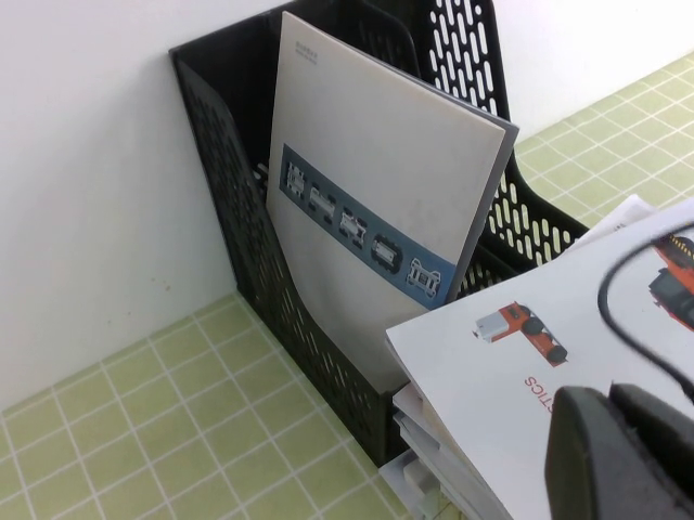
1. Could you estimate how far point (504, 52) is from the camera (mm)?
703
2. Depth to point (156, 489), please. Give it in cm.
56
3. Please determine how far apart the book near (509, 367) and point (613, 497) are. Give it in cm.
34
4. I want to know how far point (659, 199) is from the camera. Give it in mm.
722
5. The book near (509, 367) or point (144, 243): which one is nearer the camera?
book near (509, 367)
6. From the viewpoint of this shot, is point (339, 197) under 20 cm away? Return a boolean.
false
